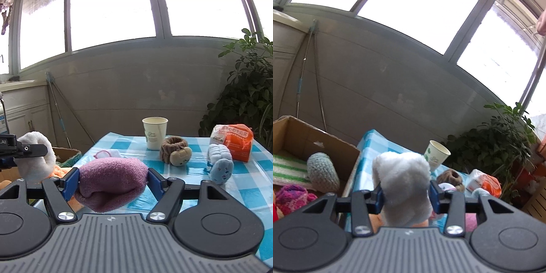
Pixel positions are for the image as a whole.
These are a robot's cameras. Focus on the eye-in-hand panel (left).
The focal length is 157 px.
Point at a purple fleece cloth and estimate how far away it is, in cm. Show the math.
Location: (113, 183)
Opposite edges: (78, 184), (145, 186)
Size in the image = sqrt((145 - 78)**2 + (186 - 184)**2) = 67 px
Physical size ~ 5.3 cm
Depth = focal length * physical size / size in the image = 157 * 5.3 / 67 = 12.4 cm
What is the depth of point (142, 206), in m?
0.236
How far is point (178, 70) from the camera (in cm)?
87.5
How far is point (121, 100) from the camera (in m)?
1.086
